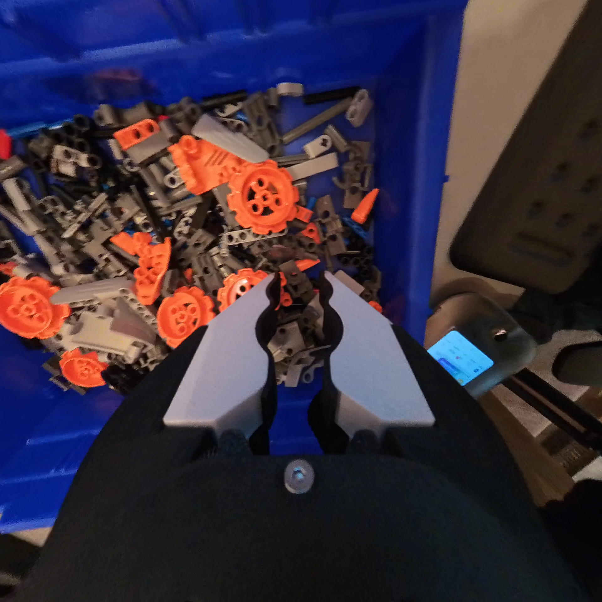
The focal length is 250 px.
What's the z-distance of the spot at pixel (236, 319) from the camera in metres?
0.097 metres
Taking depth into account, what's the distance between the spot at pixel (400, 74) and the spot at pixel (340, 400) in metres?
0.145 metres
Work out whether the spot at pixel (344, 3) or the spot at pixel (400, 74) is the more distant one.
The spot at pixel (400, 74)
The spot at pixel (216, 519) or the spot at pixel (491, 61): which one is nearer the camera?
The spot at pixel (216, 519)
At what distance from the camera does the spot at pixel (183, 599) appear in metres?
0.036 metres
Length of the straight line joining the spot at pixel (236, 319) and the spot at pixel (216, 519) in metres?
0.063 metres
Could you estimate how far the spot at pixel (340, 400) is from the camera in metres?
0.069 metres
